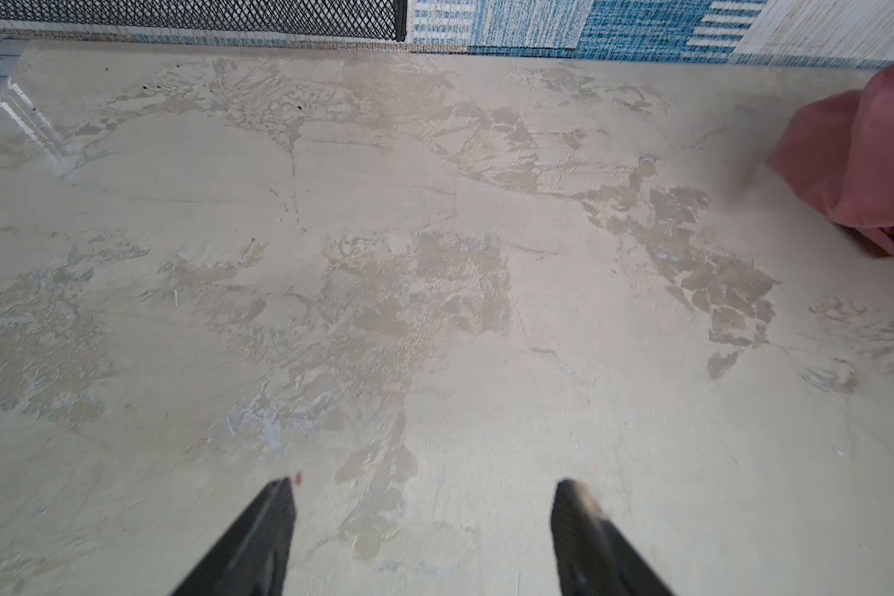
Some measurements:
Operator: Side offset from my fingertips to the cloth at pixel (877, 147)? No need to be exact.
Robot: right: 0.36 m
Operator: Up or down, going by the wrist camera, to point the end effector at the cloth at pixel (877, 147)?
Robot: up
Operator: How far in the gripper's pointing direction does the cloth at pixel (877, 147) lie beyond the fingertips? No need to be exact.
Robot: 0.26 m
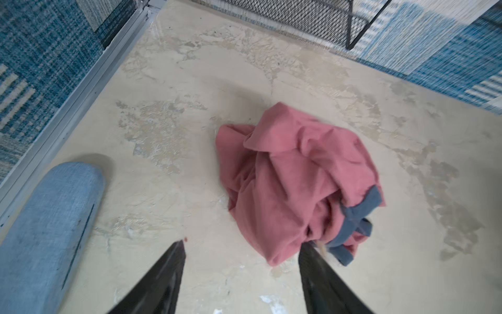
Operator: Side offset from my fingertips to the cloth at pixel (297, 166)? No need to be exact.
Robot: right: 0.05 m
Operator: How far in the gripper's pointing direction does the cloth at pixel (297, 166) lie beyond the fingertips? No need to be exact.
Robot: 0.08 m
